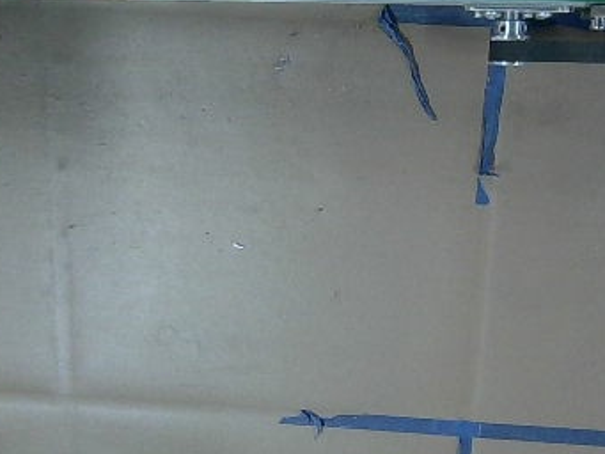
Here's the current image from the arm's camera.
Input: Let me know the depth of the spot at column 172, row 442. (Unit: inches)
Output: Around 20.5 in.
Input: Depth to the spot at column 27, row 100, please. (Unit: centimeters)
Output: About 49.0 cm.
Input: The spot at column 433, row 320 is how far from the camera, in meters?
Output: The spot at column 433, row 320 sits about 0.480 m away.
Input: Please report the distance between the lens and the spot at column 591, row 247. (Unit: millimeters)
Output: Roughly 458 mm.
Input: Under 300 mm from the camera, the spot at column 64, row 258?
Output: no
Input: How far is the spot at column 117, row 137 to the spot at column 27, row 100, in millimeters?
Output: Around 55 mm, point to point.
